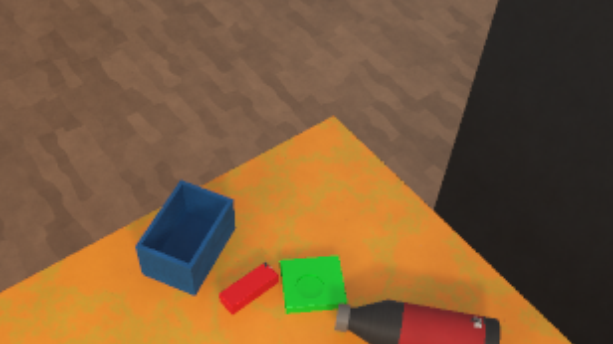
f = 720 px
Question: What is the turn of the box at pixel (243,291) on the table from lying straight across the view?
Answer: About 41°

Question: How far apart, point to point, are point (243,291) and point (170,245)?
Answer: About 11.5 cm

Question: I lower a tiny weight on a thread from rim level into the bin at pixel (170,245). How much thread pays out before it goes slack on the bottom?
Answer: About 5.4 cm

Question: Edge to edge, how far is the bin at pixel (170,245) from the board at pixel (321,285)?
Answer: About 7.1 cm

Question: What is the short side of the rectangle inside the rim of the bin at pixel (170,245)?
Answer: About 5.9 cm

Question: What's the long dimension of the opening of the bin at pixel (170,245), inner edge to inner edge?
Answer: About 9.3 cm

